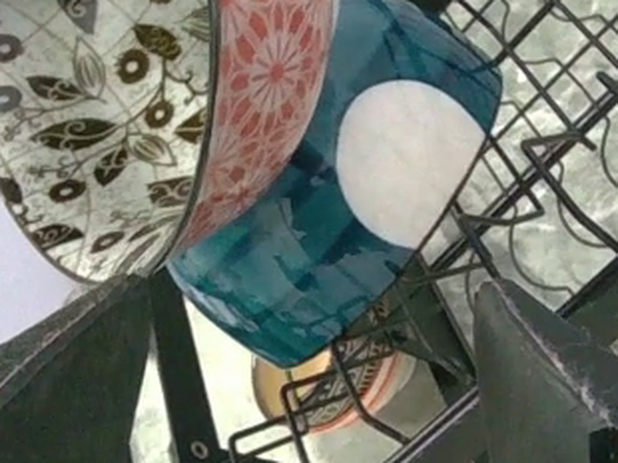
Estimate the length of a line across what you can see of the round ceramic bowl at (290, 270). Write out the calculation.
Physical size ≈ 10.4 cm
Opposite edges: (239, 342), (444, 26)
Apparent size = √((444 - 239)² + (342 - 26)²) = 377 px
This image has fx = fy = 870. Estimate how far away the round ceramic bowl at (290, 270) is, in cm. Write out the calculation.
Distance = focal length × physical size / apparent size = 870 × 10.4 / 377 = 24.0 cm
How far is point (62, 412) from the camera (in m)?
0.100
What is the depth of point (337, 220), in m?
0.212
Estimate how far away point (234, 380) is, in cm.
65.9
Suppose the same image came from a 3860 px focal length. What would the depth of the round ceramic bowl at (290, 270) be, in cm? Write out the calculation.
Distance = focal length × physical size / apparent size = 3860 × 10.4 / 377 = 106.5 cm
